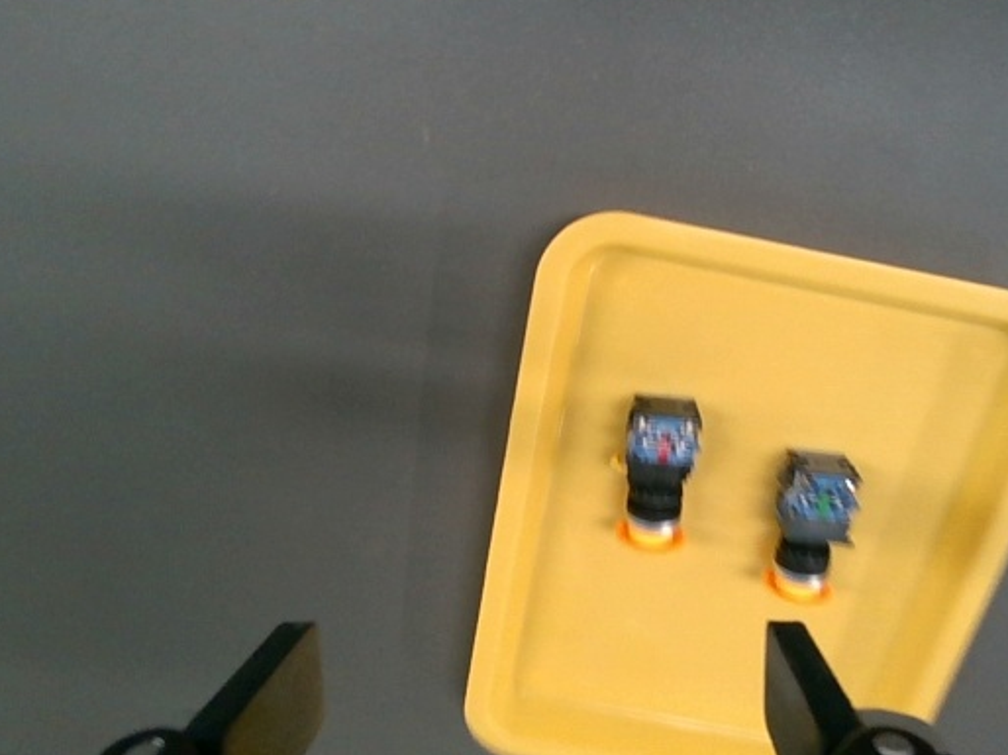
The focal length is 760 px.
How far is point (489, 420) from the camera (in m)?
0.410
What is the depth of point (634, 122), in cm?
35.2
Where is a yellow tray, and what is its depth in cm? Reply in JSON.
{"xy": [618, 654], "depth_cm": 45.8}
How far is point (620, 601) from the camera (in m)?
0.444
